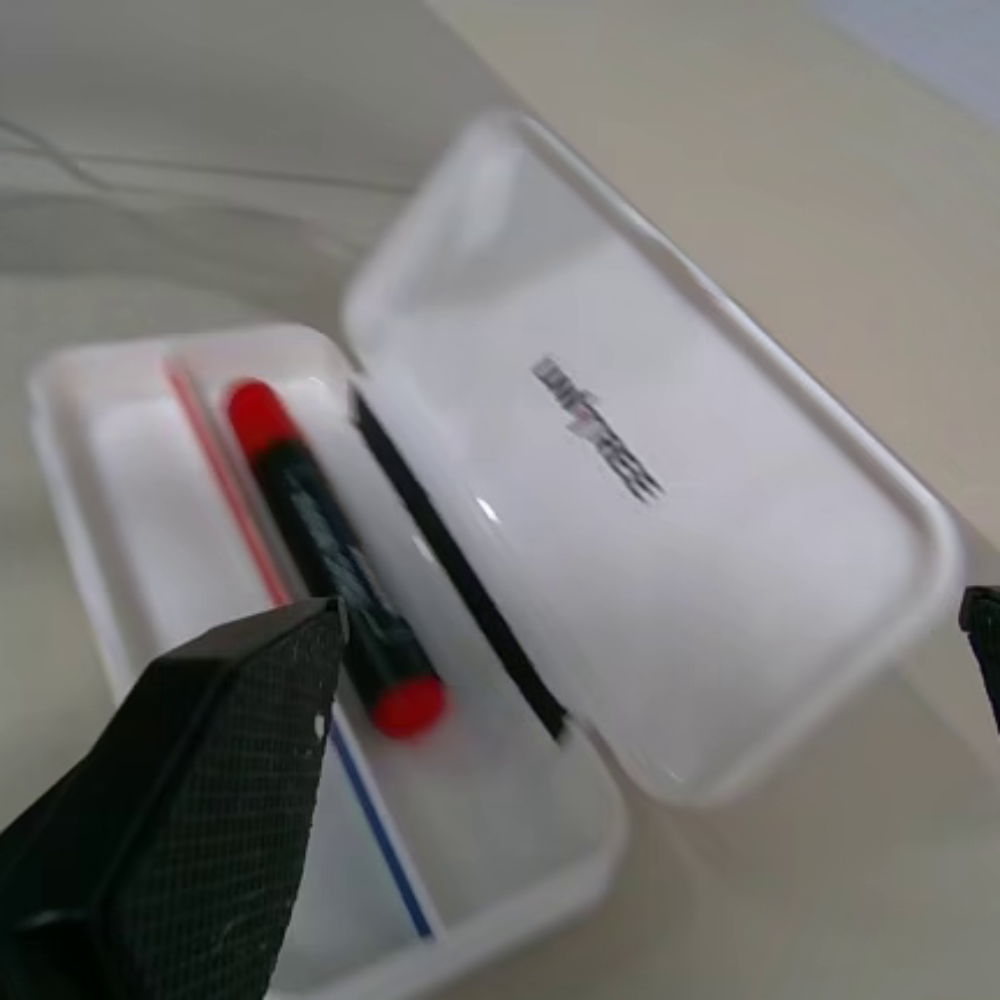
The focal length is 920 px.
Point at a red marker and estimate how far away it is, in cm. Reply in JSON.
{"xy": [390, 670], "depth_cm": 20.2}
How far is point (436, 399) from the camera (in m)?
0.257
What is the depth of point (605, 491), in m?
0.210
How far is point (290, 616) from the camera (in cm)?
9.2
